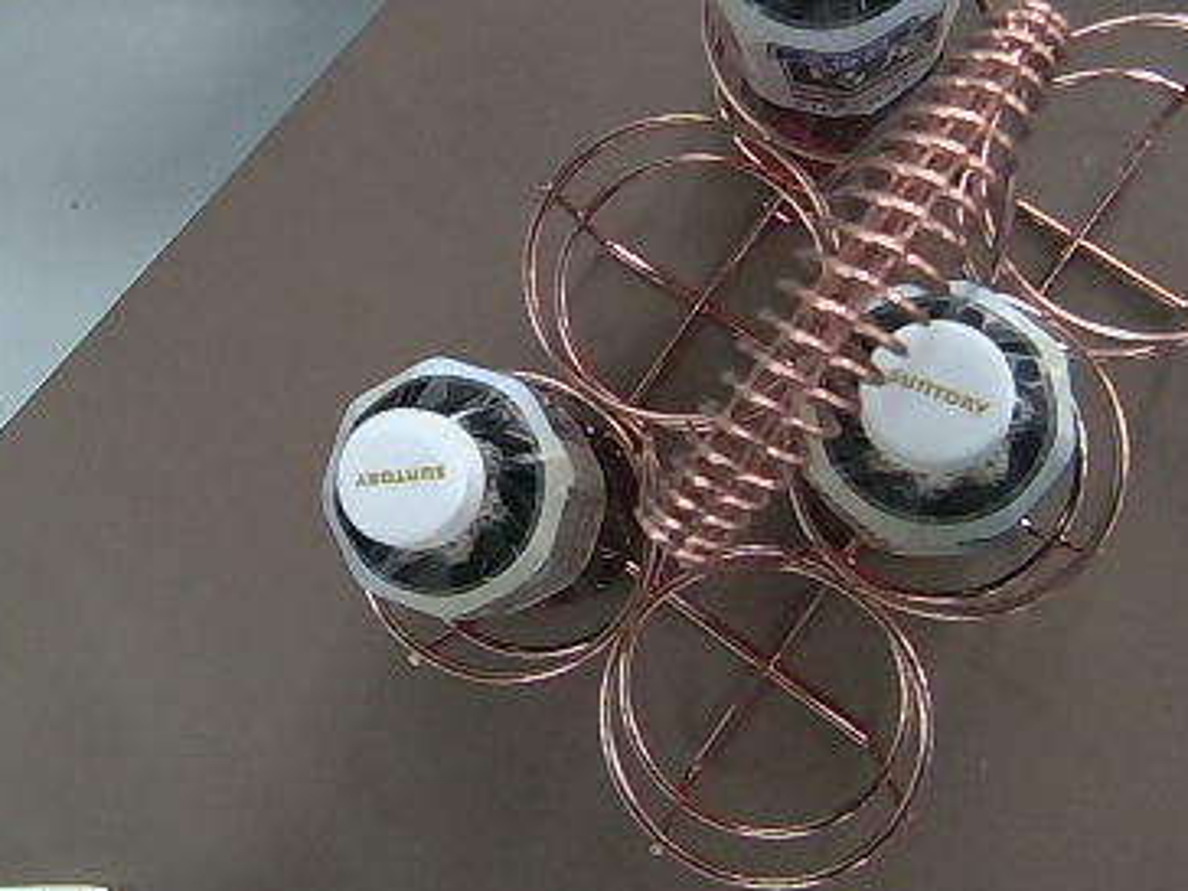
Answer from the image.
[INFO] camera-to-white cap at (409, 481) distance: 12.7 in
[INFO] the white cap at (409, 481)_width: 1.3 in
